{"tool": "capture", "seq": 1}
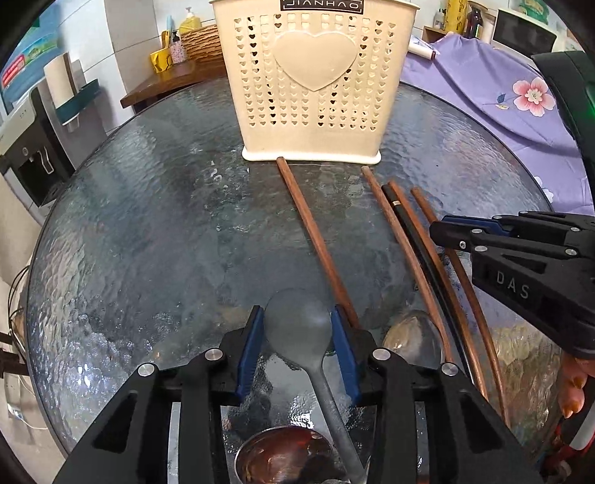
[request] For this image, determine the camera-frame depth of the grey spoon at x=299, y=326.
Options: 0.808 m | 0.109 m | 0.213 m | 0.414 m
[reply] 0.109 m
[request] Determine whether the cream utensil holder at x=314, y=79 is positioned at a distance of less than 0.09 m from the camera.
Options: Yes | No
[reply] No
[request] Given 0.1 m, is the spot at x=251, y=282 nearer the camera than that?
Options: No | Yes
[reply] No
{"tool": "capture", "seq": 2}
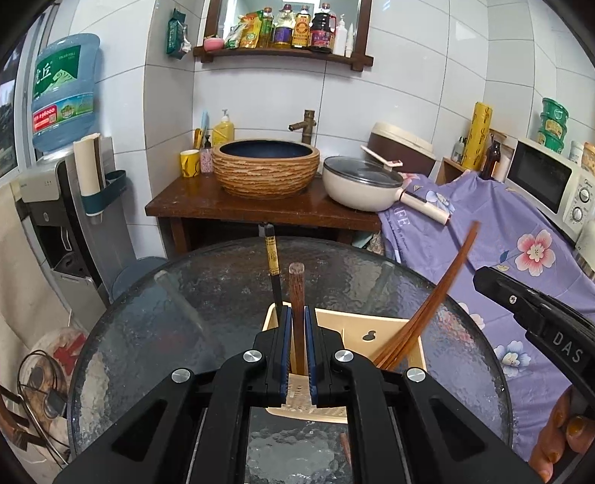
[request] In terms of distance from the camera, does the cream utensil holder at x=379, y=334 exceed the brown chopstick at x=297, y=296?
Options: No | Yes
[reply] Yes
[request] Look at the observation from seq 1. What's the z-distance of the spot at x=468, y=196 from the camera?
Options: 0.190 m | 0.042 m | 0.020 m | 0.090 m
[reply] 0.190 m
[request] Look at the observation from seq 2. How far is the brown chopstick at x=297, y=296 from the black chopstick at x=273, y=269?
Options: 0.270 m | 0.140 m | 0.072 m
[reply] 0.072 m
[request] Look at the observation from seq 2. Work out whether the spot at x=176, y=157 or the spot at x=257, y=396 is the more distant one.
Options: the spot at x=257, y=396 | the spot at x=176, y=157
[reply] the spot at x=176, y=157
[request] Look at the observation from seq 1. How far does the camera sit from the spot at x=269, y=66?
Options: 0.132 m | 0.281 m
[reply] 0.132 m
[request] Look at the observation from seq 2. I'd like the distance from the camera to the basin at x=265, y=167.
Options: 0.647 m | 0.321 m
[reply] 0.647 m
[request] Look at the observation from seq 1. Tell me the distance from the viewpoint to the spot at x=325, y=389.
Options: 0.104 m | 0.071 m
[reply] 0.104 m
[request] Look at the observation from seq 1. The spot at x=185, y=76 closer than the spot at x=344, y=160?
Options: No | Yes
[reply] No
